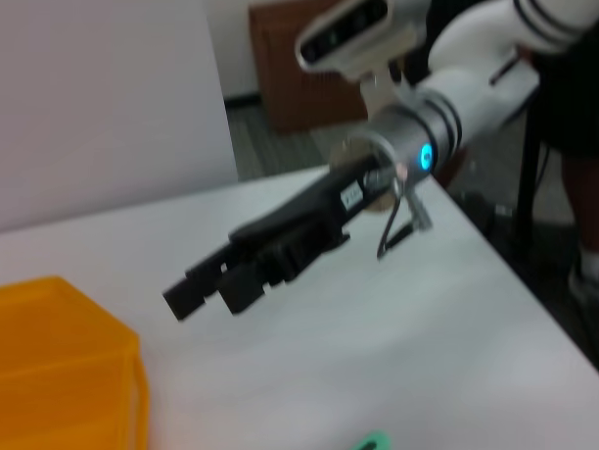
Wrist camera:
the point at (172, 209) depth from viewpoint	69 centimetres
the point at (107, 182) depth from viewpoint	70 centimetres
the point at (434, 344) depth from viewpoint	46 centimetres
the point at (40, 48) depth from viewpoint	60 centimetres
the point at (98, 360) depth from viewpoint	40 centimetres
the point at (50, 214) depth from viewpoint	69 centimetres
